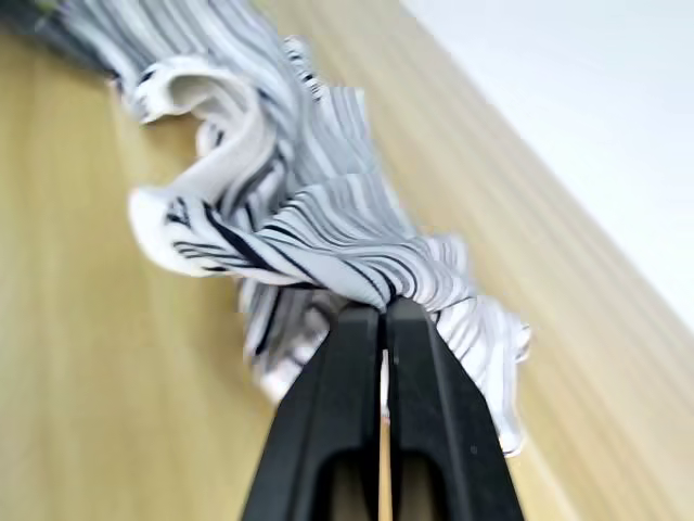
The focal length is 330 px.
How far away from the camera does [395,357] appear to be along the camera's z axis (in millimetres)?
67

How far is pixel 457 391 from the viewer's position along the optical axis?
0.204 ft

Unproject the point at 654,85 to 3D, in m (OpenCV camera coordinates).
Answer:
(0.443, -0.287, 0.475)

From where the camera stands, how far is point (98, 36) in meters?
0.248

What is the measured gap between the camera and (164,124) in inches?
9.95

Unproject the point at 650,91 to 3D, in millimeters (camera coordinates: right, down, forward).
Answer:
(440, -280, 480)

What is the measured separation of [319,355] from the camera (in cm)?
6.9

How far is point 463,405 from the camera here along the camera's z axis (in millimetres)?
60

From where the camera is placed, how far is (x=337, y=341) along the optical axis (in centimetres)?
7.2

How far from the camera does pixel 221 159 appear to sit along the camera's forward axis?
0.623 feet

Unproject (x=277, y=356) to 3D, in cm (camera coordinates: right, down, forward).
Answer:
(-3.7, 3.7, 15.9)

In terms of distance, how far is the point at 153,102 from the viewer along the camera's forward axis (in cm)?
22.7
